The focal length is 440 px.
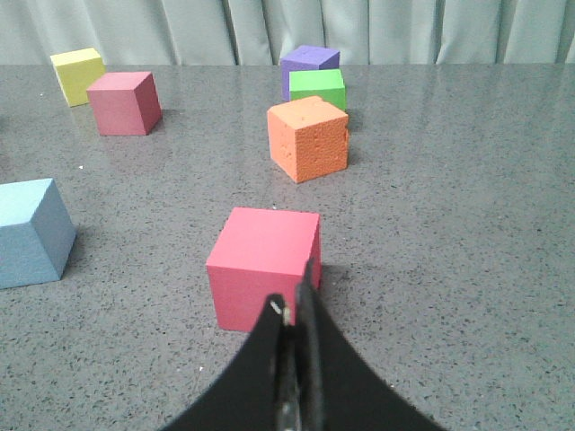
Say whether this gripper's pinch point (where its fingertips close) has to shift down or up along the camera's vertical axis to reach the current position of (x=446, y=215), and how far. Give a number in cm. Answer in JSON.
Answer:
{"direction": "up", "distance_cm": 2.3}

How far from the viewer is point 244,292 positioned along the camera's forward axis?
0.275m

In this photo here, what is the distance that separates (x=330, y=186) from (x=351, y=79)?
29.7 cm

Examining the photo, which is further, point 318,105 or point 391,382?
point 318,105

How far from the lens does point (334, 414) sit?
0.064m

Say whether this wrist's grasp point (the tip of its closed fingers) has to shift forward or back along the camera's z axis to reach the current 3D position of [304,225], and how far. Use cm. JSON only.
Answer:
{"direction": "forward", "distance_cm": 17.7}

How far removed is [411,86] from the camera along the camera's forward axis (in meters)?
0.634

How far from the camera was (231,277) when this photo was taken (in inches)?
10.65

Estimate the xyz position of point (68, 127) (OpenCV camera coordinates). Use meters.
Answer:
(-0.283, -0.101, 0.585)

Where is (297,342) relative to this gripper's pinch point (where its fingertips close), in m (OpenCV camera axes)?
(0.000, -0.001, -0.018)

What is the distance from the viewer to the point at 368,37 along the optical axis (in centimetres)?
70.2

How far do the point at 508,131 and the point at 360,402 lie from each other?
51.9cm

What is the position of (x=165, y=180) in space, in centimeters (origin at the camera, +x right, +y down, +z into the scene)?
(-12.5, -2.6, 46.6)

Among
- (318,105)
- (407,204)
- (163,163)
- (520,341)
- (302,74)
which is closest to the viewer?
(520,341)

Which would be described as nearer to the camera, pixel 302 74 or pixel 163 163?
pixel 163 163

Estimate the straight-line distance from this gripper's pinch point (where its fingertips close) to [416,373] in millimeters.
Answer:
183

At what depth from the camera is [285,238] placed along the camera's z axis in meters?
0.284

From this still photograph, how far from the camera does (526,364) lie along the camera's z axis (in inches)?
10.58

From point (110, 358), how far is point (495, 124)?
47.5cm

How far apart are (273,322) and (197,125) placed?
0.505 m

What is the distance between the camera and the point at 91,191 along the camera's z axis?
17.90 inches

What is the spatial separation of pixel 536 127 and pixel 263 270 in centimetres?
41.5

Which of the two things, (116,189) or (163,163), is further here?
(163,163)

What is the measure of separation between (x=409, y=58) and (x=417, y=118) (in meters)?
0.211

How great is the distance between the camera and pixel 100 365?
0.939ft

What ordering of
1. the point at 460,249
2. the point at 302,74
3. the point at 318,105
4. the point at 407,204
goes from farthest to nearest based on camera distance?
1. the point at 302,74
2. the point at 318,105
3. the point at 407,204
4. the point at 460,249

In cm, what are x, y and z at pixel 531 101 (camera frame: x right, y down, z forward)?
(31.5, -13.2, 57.0)
